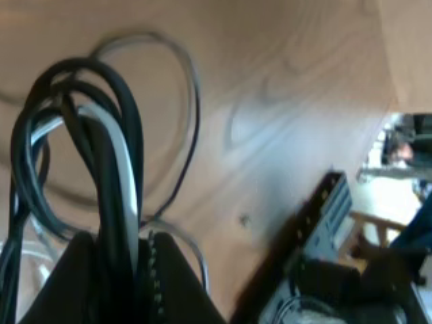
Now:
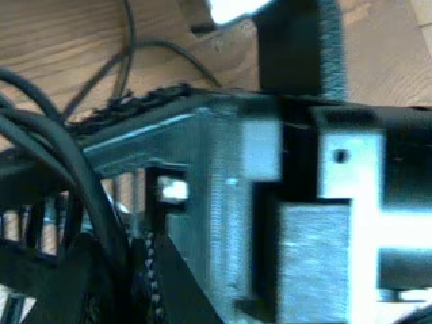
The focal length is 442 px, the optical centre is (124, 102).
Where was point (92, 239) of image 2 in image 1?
on the gripper
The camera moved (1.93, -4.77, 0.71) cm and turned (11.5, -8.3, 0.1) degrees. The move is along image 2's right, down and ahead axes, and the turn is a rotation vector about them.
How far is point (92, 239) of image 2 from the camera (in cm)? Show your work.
In image 1: it moves with the camera, so can't triangulate
Estimated depth ~ 8.8 cm
